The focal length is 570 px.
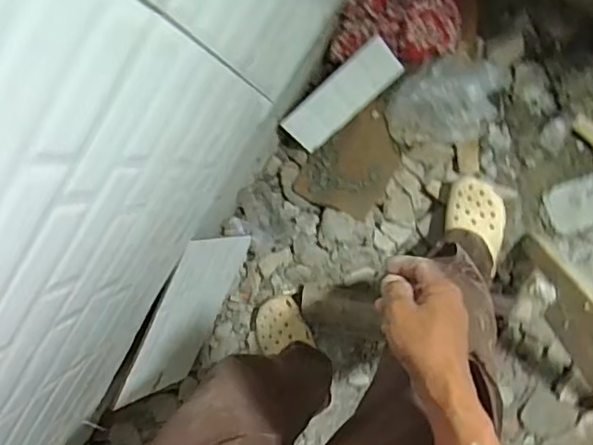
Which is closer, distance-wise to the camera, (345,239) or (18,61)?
(18,61)

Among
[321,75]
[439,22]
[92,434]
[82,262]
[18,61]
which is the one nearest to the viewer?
[18,61]

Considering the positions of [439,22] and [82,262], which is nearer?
[82,262]

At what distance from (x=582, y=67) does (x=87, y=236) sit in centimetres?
106.7

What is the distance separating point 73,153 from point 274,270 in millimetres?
901

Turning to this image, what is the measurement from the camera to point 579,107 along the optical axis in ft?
3.809

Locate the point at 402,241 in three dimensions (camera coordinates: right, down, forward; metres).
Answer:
(0.229, 0.041, 1.237)

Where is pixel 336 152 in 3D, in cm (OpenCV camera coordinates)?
(8.7, -15.0, 123.2)

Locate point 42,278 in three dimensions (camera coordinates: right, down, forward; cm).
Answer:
(-19.8, 4.4, 44.5)

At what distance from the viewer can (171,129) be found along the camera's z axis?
0.517m

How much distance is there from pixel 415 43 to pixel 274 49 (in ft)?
1.627

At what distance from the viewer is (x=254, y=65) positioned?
2.140 feet

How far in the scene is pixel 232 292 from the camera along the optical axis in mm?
1276

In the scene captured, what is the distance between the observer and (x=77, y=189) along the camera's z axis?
1.339ft

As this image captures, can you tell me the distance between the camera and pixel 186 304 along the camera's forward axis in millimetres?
1141

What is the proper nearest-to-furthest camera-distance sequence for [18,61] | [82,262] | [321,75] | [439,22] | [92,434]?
[18,61] → [82,262] → [439,22] → [321,75] → [92,434]

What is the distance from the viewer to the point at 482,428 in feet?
1.349

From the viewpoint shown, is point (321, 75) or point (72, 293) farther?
point (321, 75)

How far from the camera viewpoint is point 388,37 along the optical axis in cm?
111.2

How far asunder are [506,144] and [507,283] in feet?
0.995

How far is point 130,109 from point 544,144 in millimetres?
993

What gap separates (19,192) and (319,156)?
0.931m

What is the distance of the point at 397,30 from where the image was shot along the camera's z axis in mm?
1099
